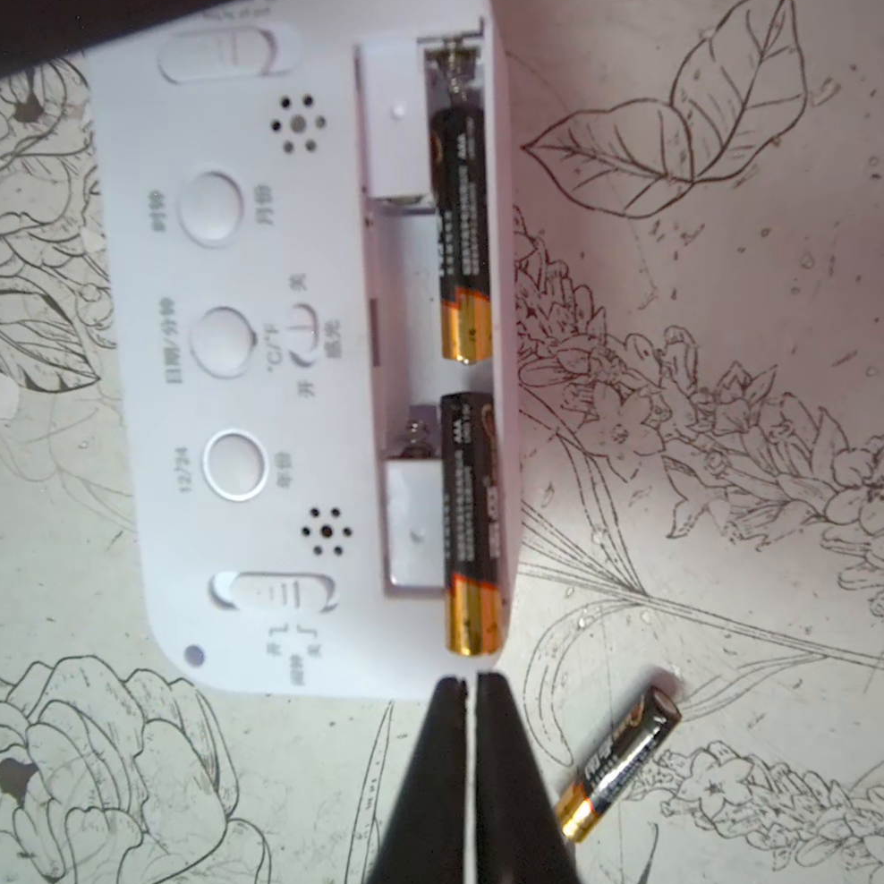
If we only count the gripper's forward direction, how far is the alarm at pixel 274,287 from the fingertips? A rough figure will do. About 4 centimeters
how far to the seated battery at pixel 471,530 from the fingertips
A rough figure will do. About 3 centimeters
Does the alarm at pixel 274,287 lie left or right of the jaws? Left
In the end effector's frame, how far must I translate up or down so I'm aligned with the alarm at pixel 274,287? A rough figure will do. Up: 5 centimeters
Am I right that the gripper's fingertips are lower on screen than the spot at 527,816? No
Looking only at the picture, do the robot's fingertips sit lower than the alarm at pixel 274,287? Yes
